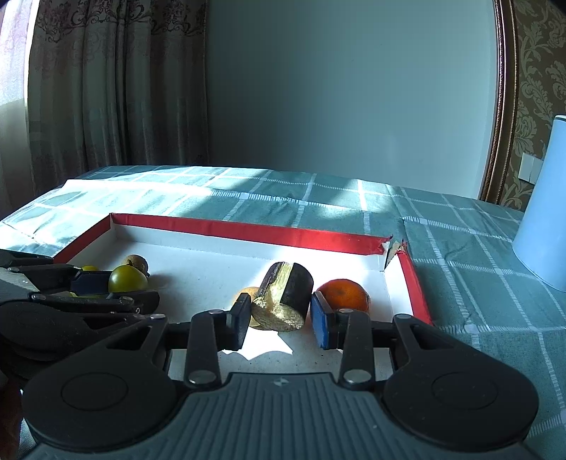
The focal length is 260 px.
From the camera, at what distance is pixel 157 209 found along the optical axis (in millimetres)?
358

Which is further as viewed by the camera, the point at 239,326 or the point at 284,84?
the point at 284,84

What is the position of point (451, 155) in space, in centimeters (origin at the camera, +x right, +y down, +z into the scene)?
(60.2, -28.6, 75.8)

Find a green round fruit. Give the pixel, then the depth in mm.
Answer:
[127,280], 174 mm

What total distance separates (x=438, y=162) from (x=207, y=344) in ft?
3.20

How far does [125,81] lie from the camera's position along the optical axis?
74.3cm

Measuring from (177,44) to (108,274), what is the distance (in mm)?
1159

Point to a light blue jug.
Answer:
(544, 219)

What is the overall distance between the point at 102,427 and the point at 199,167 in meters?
0.57

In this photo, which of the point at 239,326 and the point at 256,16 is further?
the point at 256,16

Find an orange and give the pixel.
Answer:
[342,295]

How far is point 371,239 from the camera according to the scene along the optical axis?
23.6cm

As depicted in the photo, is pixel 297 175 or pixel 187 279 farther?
pixel 297 175

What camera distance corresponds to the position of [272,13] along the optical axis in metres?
0.81

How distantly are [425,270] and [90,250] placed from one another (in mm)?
362

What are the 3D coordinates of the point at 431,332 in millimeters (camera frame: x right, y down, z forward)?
(49, 31, 72)

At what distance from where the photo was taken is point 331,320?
99 mm

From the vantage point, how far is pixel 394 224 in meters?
0.33

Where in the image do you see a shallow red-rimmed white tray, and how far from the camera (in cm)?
(247,232), 25.2 cm

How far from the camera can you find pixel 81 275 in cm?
14.9

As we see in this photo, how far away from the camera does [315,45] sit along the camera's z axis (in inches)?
32.08
